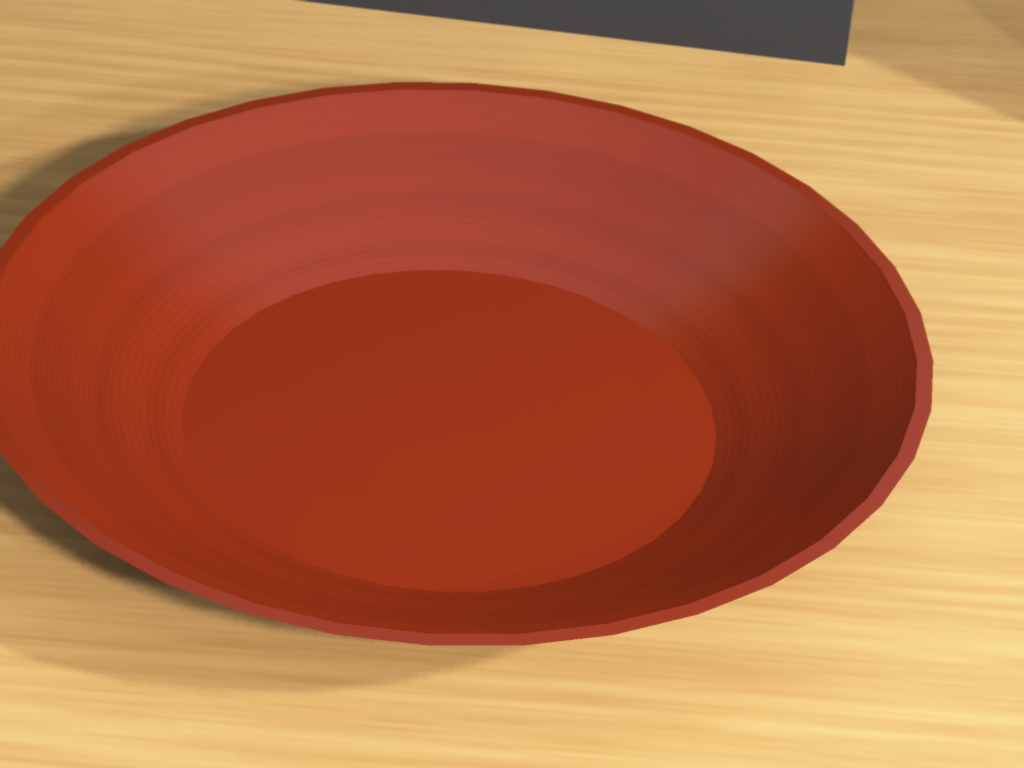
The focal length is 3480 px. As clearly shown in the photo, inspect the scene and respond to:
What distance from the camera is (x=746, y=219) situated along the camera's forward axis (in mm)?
686

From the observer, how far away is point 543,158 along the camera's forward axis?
703 mm

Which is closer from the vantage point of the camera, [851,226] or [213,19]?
[851,226]

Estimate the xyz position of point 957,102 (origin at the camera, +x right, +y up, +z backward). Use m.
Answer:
(0.097, 0.062, -0.761)

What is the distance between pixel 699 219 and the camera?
690mm

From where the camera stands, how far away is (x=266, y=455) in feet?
2.102

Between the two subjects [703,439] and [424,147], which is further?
[424,147]

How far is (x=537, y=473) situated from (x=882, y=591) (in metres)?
0.067

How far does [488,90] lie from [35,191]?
95mm

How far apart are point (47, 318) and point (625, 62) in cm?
17.4

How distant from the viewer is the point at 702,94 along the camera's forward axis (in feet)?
2.490

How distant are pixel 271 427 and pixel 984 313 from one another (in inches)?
5.87

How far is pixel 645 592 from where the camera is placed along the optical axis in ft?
1.964

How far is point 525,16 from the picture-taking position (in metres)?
0.776

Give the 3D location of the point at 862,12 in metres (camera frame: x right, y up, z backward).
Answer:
(0.080, 0.084, -0.791)

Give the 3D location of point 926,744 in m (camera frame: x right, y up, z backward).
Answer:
(0.070, -0.061, -0.592)

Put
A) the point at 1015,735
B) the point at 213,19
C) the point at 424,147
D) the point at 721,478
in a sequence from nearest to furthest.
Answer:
the point at 1015,735 → the point at 721,478 → the point at 424,147 → the point at 213,19

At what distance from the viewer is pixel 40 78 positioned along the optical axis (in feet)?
2.464

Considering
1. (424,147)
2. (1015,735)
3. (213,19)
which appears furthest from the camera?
(213,19)

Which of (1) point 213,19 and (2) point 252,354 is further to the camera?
(1) point 213,19

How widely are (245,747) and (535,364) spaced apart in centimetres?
11.8

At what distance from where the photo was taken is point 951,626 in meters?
0.617

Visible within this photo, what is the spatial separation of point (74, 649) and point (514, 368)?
11.2 centimetres
